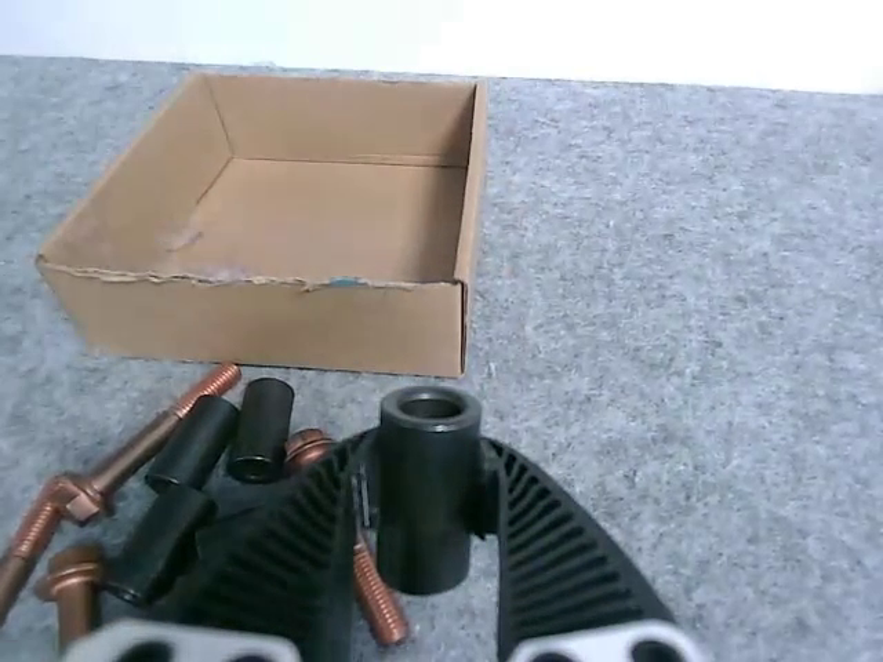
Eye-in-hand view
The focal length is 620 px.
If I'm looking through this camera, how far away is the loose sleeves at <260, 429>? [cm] Approx. 21.3 centimeters.
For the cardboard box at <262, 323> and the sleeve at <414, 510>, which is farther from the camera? The cardboard box.
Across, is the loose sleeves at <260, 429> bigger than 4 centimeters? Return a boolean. False
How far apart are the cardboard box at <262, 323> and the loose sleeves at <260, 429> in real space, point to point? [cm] Approx. 3.9 centimeters.
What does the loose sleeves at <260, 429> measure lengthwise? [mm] Approx. 37 millimeters.
